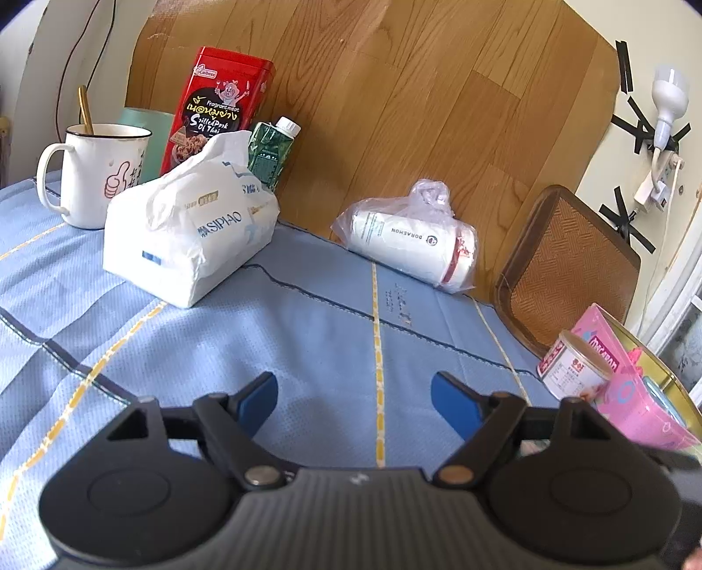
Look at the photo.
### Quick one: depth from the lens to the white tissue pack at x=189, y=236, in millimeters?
About 171 mm

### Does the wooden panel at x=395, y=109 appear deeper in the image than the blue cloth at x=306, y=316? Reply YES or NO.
YES

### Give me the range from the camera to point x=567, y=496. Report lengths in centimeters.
About 4.3 cm

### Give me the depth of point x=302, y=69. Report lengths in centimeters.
About 35.8 cm

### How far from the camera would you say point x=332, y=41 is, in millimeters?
About 337 mm

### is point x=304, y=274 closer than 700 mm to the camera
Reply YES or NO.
YES

